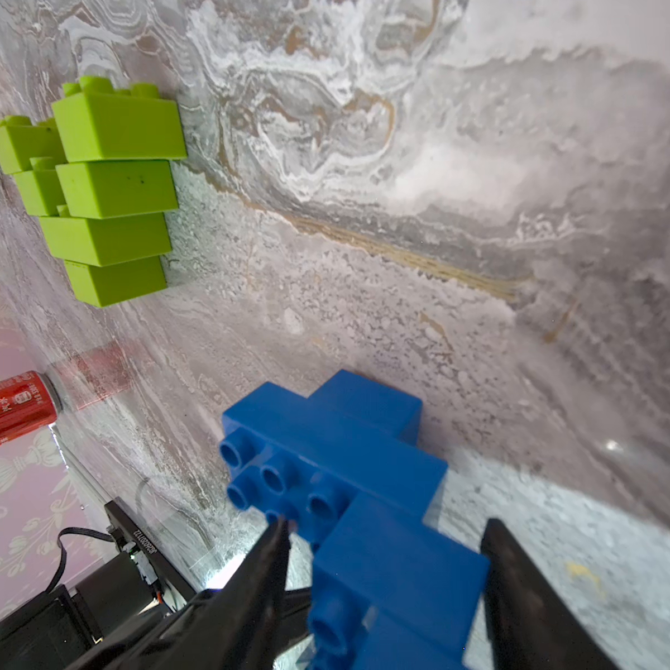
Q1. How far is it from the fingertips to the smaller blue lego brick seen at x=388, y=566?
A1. Around 1.9 centimetres to the smaller blue lego brick seen at x=388, y=566.

